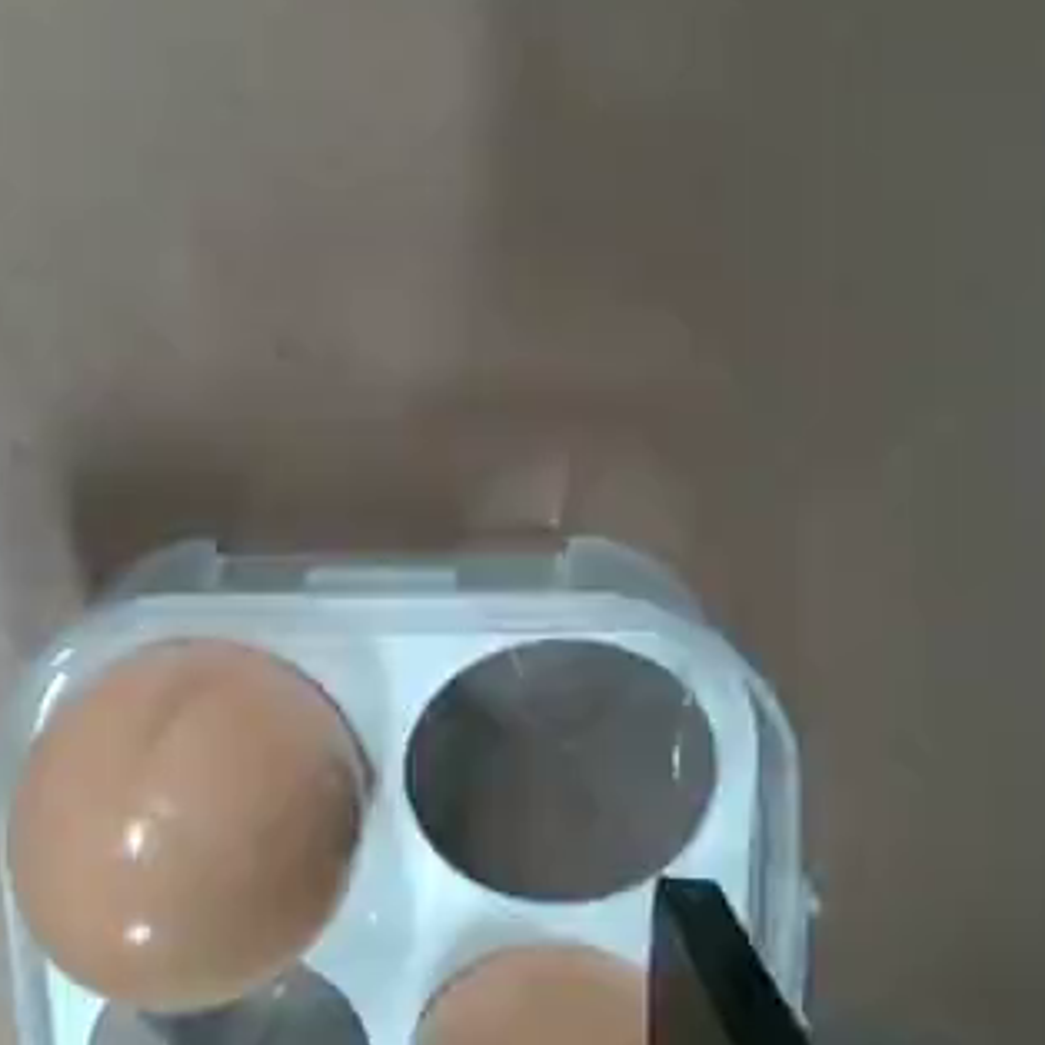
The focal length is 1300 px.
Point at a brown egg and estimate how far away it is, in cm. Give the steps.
Location: (191, 797)
Endpoints: (125, 1003), (244, 646)
Span in pixels = sqrt((244 - 125)^2 + (1003 - 646)^2) = 376 px
True span: about 4.4 cm
Distance = focal length * true span / span in pixels = 1300 * 4.4 / 376 = 15.2 cm
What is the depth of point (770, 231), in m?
0.18
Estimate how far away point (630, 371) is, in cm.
18.7
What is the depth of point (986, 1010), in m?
0.21
